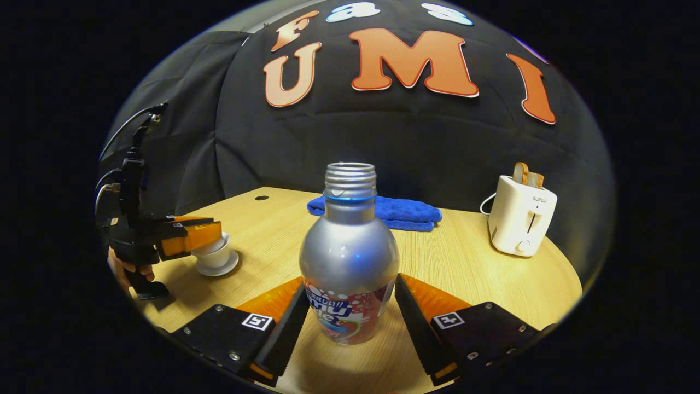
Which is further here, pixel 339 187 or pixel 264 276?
pixel 264 276

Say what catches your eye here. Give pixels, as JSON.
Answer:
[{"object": "water bottle", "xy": [350, 257]}]

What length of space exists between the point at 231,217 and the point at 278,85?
549 millimetres

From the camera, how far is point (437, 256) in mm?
279

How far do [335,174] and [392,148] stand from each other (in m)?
0.40

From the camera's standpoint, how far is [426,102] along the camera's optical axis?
13.25 inches

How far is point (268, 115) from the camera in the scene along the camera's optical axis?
1.769 feet

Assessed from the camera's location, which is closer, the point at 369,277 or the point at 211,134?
the point at 369,277

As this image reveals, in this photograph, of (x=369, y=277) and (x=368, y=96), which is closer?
(x=369, y=277)

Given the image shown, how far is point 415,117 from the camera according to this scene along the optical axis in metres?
0.37

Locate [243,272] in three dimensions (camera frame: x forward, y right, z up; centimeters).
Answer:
(22.4, -17.6, -13.0)

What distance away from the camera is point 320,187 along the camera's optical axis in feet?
2.00

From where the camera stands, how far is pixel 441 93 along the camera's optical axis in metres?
0.31

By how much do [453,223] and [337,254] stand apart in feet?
1.38

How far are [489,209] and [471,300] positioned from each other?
1.279 feet

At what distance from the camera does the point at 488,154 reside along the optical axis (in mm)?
332

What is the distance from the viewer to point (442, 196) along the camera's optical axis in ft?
1.52

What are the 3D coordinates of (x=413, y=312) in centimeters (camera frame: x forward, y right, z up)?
(8.7, 4.0, -8.1)
